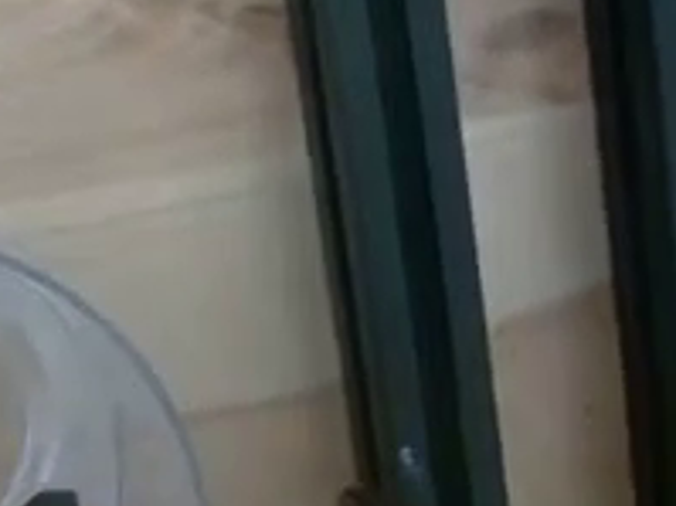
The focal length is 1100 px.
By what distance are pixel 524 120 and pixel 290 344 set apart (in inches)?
2.36

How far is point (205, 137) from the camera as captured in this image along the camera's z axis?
19.8cm

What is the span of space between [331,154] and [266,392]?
4.4 centimetres

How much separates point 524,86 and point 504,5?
0.015 metres

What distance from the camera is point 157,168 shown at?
0.195 m

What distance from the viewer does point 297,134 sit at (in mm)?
203

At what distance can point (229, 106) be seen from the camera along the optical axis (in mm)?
199

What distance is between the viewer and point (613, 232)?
220 mm

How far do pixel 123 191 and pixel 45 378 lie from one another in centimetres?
3.6

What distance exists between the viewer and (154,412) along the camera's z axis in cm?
19.7

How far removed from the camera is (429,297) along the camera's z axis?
0.201 m

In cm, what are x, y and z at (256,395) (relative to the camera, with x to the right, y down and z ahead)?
(-1.5, 2.6, 20.3)

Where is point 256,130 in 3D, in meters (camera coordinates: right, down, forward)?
(-0.015, -0.022, 0.201)

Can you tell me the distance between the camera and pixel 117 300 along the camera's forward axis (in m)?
0.194

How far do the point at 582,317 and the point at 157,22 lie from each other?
0.098 m

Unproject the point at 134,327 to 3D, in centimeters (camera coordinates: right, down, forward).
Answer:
(-3.7, 1.3, 19.5)

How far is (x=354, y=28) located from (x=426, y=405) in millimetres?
66

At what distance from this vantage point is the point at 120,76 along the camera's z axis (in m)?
0.192
